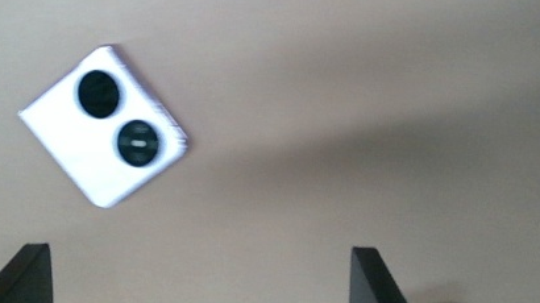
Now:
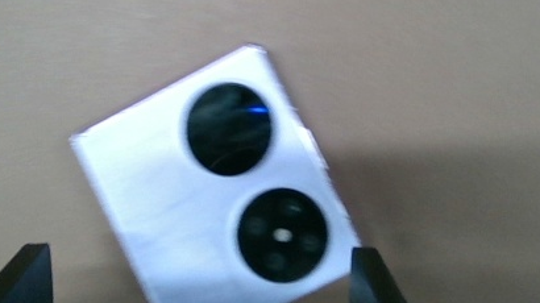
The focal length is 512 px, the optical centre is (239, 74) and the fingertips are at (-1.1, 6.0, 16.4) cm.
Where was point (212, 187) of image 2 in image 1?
[99, 125]
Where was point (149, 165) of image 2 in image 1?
[64, 119]
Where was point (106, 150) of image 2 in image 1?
[40, 117]
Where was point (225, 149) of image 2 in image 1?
[101, 104]
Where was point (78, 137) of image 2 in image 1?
[22, 112]
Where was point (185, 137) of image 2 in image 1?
[78, 102]
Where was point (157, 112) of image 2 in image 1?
[58, 92]
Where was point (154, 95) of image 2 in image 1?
[55, 83]
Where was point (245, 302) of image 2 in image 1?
[128, 179]
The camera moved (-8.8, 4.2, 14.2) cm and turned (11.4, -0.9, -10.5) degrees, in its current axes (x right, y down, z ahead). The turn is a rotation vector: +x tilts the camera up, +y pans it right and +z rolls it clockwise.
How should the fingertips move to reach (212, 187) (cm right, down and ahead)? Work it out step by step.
In image 1: (99, 125)
Lens distortion: small
Without the rotation = (99, 125) rotated by (-11.4, 0.9, 10.5) degrees = (86, 203)
Shift in x = 86 - 212 = -126 px
Pixels from centre = 86 - 239 = -153 px
Depth = (focal length * move right - pixels from centre * move ahead) / shift = (512 * (-8.8) - (-153) * 14.2) / (-126) = (-4505.6 - (-2172.6)) / (-126) = -2333 / (-126) = 18.5 cm
Right of the camera = (x - centre x) * depth / focal length = (212 - 239) * 18.5 / 512 = -1.0 cm
Down from the camera = (y - centre y) * depth / focal length = (187 - 74) * 18.5 / 512 = 4.1 cm
From the fingertips = (right, down, depth) - fingertips = (-1.0, 4.1, 18.5) - (-1.1, 6.0, 16.4) = (0.1, -1.9, 2.1) cm
Would the fingertips close on that exact spot? no
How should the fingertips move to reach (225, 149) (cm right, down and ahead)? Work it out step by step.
In image 1: (101, 104)
Lens distortion: small
Without the rotation = (101, 104) rotated by (-11.4, 0.9, 10.5) degrees = (93, 182)
Shift in x = 93 - 225 = -132 px
Pixels from centre = 93 - 239 = -146 px
Depth = (focal length * move right - pixels from centre * move ahead) / shift = (512 * (-8.8) - (-146) * 14.2) / (-132) = (-4505.6 - (-2073.2)) / (-132) = -2432.4 / (-132) = 18.4 cm
Right of the camera = (x - centre x) * depth / focal length = (225 - 239) * 18.4 / 512 = -0.5 cm
Down from the camera = (y - centre y) * depth / focal length = (149 - 74) * 18.4 / 512 = 2.7 cm
From the fingertips = (right, down, depth) - fingertips = (-0.5, 2.7, 18.4) - (-1.1, 6.0, 16.4) = (0.6, -3.3, 2.0) cm
Would the fingertips close on that exact spot? no
